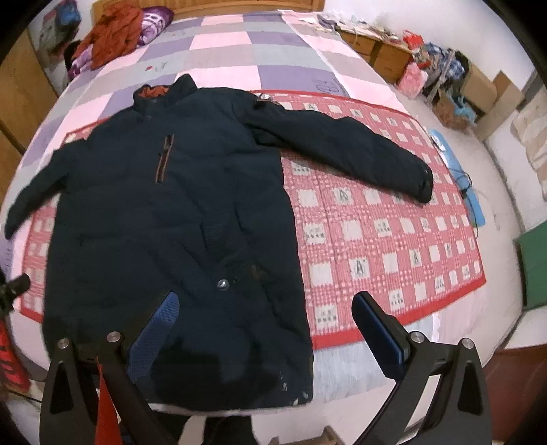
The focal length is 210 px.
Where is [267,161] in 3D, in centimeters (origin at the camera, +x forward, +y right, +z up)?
(40.9, 0.0, 14.0)

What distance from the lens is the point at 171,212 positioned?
365 millimetres

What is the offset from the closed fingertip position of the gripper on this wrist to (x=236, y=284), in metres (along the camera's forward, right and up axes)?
(0.197, -0.051, -0.052)

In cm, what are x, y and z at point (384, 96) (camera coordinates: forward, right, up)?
(65.0, 49.5, 56.3)

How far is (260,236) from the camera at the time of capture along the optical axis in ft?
1.158

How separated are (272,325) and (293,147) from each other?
14.31 inches

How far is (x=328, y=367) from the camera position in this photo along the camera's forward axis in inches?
12.29

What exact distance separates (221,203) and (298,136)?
0.756 feet

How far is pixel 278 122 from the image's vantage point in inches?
17.20

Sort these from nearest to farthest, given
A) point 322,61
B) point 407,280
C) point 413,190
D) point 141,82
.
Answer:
point 407,280
point 413,190
point 141,82
point 322,61

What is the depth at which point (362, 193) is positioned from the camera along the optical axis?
17.51 inches

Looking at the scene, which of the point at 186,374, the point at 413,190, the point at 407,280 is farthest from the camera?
the point at 413,190

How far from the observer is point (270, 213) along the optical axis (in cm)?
37.0

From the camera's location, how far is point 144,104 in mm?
472

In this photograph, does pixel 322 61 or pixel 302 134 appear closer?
pixel 302 134

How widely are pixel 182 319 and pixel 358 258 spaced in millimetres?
345

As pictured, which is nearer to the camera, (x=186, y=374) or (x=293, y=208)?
(x=186, y=374)

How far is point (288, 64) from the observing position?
0.651m

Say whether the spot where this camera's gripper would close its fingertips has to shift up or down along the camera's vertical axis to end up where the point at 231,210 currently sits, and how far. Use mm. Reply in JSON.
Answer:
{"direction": "up", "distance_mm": 72}

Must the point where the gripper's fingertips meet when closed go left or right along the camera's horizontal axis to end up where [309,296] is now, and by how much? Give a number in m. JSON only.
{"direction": "right", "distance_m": 0.075}

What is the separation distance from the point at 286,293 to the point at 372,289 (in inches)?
7.36

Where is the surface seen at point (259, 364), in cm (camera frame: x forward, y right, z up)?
(27.6, -1.2, -20.8)

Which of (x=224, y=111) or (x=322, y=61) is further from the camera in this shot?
(x=322, y=61)

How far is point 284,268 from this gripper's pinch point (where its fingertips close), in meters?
0.208

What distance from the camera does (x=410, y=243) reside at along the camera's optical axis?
0.411 meters

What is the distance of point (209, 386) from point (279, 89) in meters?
0.785

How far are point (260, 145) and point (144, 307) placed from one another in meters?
0.403
